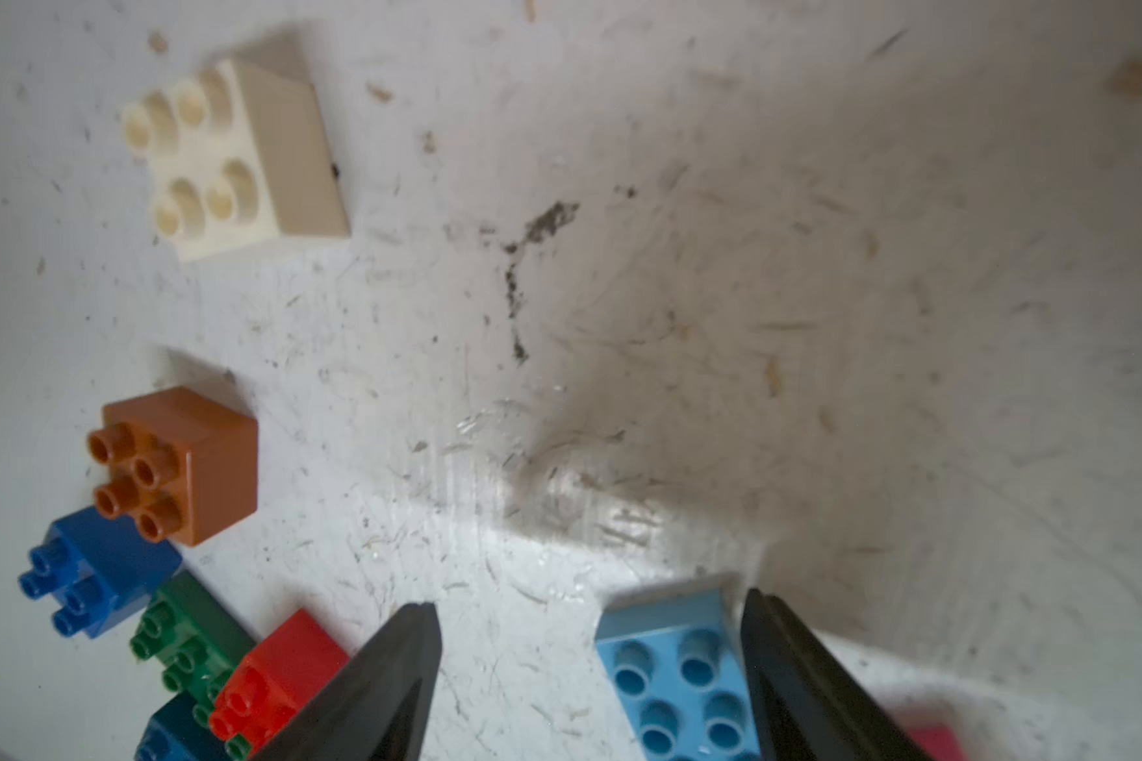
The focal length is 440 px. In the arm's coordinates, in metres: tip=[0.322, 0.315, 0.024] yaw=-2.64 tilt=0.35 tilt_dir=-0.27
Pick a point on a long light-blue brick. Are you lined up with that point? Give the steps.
Long light-blue brick: at (685, 682)
Going straight down, the gripper lands at: (604, 568)
Error right in the picture ~ 0.022 m
Error up in the picture ~ -0.012 m
Picture right, in the arm's axes = (cos(yaw), sin(yaw)) = (cos(-2.64), sin(-2.64)) = (-0.877, -0.481)
Picture up, in the arm's axes = (-sin(yaw), cos(yaw)) = (0.481, -0.877)
Move = error right * picture right + error up * picture up = 0.022 * (-0.877, -0.481) + (-0.012) * (0.481, -0.877) = (-0.025, 0.000) m
New position = tip + move = (0.322, 0.315) + (-0.025, 0.000) = (0.297, 0.315) m
Length of the move = sqrt((-0.025)**2 + 0.000**2) = 0.025 m
Lined up (within 0.02 m)? 0.025 >= 0.02, so no
